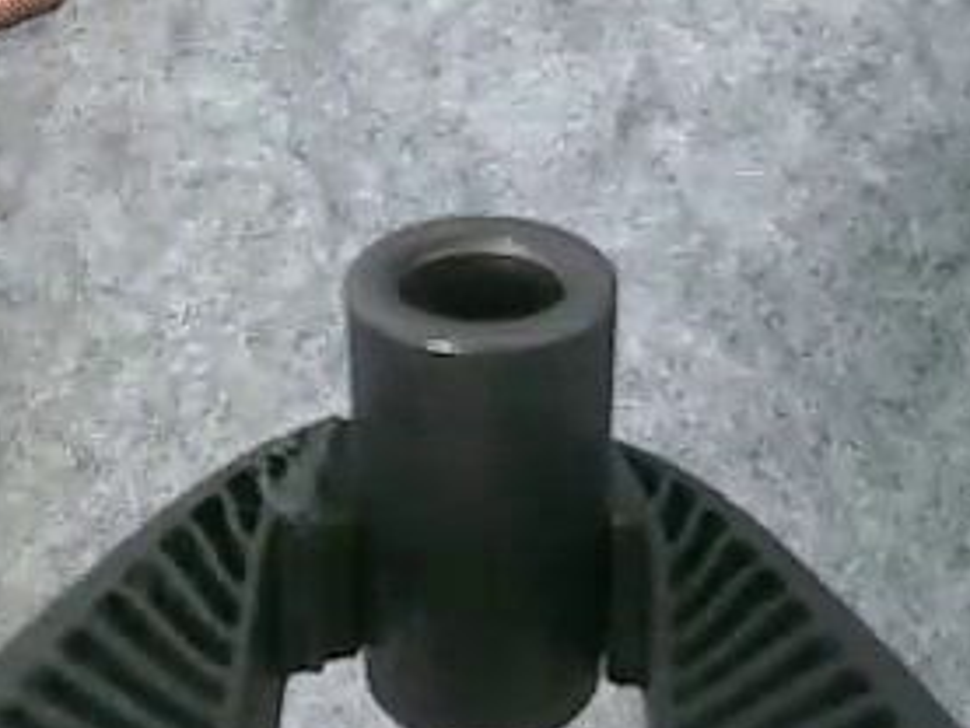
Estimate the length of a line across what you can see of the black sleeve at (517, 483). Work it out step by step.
Actual size ≈ 1.9 cm
Edges: (351, 483), (611, 483)
Size in pixels = 611 − 351 = 260 px
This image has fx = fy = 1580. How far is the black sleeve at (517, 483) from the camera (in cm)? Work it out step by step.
Distance from the camera = focal length × actual size ÷ size in pixels = 1580 × 1.9 ÷ 260 = 11.5 cm
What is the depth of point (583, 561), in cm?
11.9
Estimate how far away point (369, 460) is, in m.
0.117
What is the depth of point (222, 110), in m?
0.273
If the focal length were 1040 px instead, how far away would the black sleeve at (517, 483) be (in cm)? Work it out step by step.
Distance from the camera = focal length × actual size ÷ size in pixels = 1040 × 1.9 ÷ 260 = 7.6 cm
